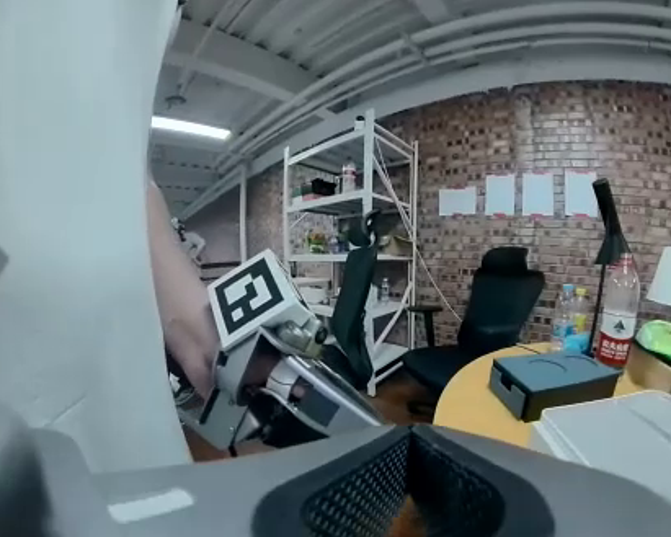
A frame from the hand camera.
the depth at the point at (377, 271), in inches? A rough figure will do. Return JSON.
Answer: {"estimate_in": 84}
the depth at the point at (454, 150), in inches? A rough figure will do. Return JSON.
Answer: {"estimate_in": 64}
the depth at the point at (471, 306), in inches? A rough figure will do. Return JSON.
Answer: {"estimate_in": 53}
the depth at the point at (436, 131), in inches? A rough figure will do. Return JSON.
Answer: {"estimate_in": 67}
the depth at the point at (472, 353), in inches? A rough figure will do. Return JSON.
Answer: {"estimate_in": 48}
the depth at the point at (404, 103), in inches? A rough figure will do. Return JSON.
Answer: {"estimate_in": 75}
